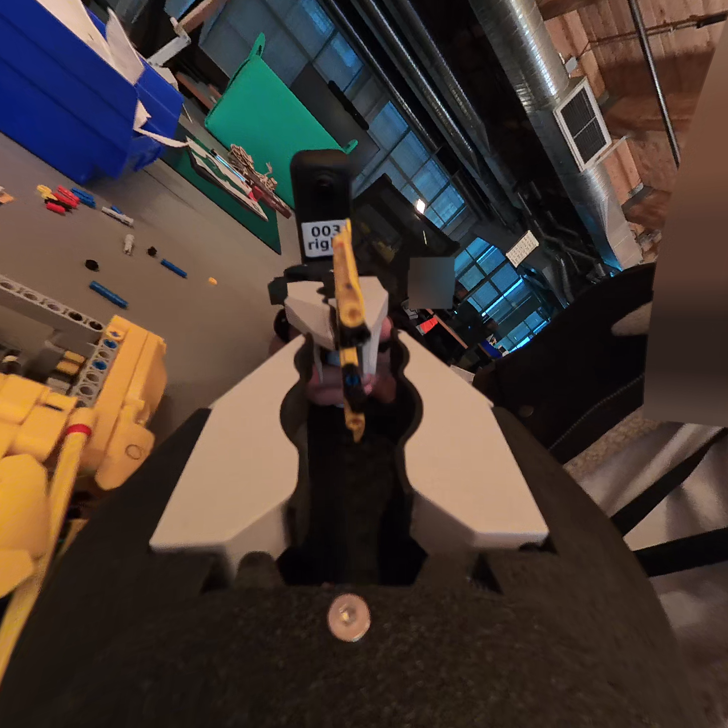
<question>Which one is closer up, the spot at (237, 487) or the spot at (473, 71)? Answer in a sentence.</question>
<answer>Between the spot at (237, 487) and the spot at (473, 71), the lens is nearest to the spot at (237, 487).</answer>
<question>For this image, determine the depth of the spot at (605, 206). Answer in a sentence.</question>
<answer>The spot at (605, 206) has a depth from the camera of 3.86 m.</answer>
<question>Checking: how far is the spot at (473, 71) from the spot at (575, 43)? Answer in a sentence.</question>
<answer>From the spot at (473, 71) to the spot at (575, 43) it is 1.30 m.</answer>
